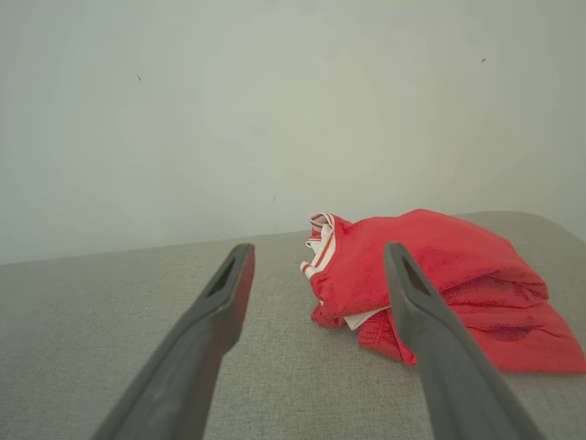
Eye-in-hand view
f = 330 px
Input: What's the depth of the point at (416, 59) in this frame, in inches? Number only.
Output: 19.4
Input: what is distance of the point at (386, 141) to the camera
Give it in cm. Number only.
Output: 55.4
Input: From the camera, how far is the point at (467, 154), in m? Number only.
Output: 0.546
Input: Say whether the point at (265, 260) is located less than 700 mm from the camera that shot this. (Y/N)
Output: Y
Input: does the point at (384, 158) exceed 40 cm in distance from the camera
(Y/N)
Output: Y
